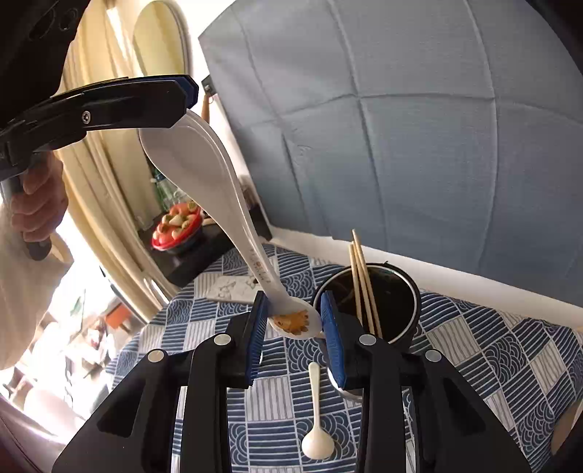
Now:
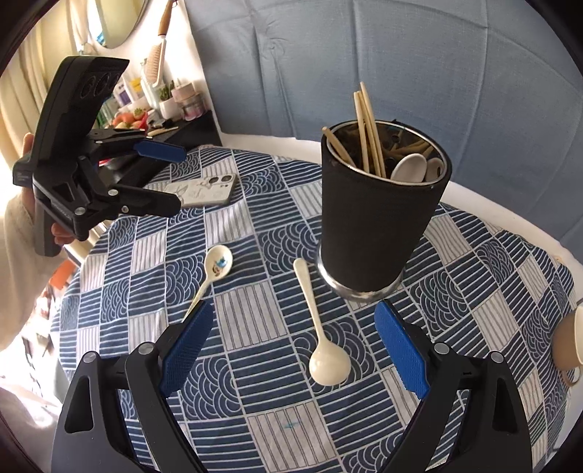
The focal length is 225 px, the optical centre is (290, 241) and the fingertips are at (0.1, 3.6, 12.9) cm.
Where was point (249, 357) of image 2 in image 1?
[261, 428]
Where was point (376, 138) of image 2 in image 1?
[368, 285]
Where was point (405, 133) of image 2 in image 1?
[392, 276]
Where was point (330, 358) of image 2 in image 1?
[319, 439]
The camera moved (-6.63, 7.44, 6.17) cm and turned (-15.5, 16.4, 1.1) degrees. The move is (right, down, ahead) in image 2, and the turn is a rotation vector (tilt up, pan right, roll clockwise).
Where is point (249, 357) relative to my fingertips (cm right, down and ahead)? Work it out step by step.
Match in image 1: (261, 428)
Lens distortion: large, but it mostly cancels out here
With the camera's turn undone = (261, 428) rotated by (15.5, -16.4, -1.1) degrees = (205, 352)
Disparity in x = 205 - 249 = -44 px
Pixels from centre = 205 - 290 = -85 px
Depth = (focal length * move right - pixels from centre * move ahead) / disparity = (225 * (-6.63) - (-85) * 6.17) / (-44) = (-1491.75 - (-524.45)) / (-44) = -967.3 / (-44) = 22.0 cm
Right of the camera ≈ -4.5 cm
Down from the camera ≈ 12.7 cm
Offset = (right, down, depth) - fingertips = (-4.5, 12.7, 22.0) - (0.1, 3.6, 12.9) = (-4.6, 9.1, 9.1) cm
Between the fingers? no
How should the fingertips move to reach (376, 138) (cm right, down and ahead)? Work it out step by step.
Match in image 1: (368, 285)
Lens distortion: too large to triangulate
Depth ≈ 18.1 cm
Right of the camera ≈ 7.9 cm
Down from the camera ≈ -9.5 cm
Offset = (right, down, depth) - fingertips = (7.9, -9.5, 18.1) - (0.1, 3.6, 12.9) = (7.8, -13.1, 5.2) cm
Between the fingers? no
